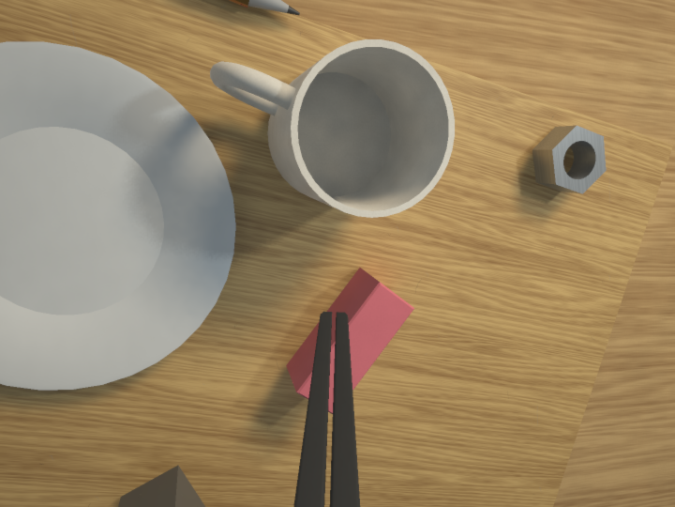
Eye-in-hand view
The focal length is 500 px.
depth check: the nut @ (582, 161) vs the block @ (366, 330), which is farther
nut
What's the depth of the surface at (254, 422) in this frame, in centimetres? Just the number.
31.9
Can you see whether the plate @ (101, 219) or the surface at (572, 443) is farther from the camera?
surface at (572, 443)
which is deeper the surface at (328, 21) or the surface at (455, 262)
surface at (455, 262)
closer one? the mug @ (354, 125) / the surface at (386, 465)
mug @ (354, 125)
